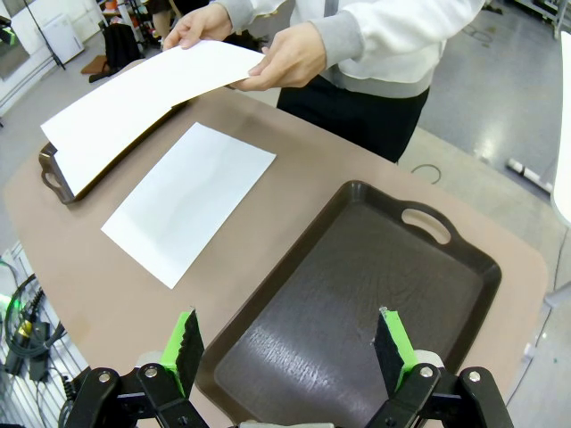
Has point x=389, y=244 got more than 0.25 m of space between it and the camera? Yes.
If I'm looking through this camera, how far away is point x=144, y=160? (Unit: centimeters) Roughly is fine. That's 58 cm.
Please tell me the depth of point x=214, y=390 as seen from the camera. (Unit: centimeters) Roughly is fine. Depth: 39 cm.
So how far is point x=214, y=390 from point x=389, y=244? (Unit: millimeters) They're about 317 mm apart.
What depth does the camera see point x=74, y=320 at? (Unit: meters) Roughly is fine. Estimated at 0.45 m.
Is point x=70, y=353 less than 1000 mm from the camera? Yes.
